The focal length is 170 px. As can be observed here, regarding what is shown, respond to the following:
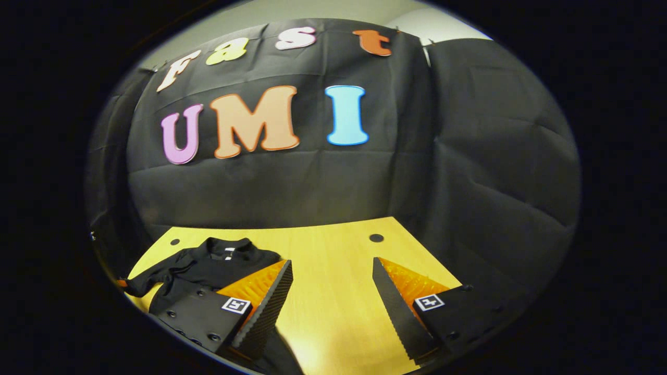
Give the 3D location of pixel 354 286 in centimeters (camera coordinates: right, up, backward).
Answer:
(6.2, -23.1, -37.4)

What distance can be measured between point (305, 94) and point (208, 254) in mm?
757

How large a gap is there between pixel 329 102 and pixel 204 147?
0.56m

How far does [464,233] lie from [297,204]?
851mm

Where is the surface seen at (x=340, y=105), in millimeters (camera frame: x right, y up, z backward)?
(46, 448, -591)

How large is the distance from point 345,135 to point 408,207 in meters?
0.52

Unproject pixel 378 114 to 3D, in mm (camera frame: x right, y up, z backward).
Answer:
(209, 431, -625)

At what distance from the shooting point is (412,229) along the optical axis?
92.3 cm

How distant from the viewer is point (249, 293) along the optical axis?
85mm

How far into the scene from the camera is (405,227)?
0.88 m

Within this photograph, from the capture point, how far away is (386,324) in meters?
0.25

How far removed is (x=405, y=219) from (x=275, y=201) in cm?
66.1

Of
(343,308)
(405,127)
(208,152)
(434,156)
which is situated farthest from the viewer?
(434,156)

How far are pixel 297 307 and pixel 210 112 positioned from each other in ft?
2.74

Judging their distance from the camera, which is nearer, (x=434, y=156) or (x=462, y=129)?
(x=462, y=129)

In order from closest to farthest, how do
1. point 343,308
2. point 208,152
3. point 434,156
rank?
point 343,308
point 208,152
point 434,156

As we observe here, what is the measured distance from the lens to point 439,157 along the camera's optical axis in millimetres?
767

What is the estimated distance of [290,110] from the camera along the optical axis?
1.852 feet

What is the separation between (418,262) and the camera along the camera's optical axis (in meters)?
0.44

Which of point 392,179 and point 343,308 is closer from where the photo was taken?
point 343,308

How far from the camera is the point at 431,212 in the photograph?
2.893 ft

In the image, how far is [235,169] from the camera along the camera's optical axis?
60.1 centimetres
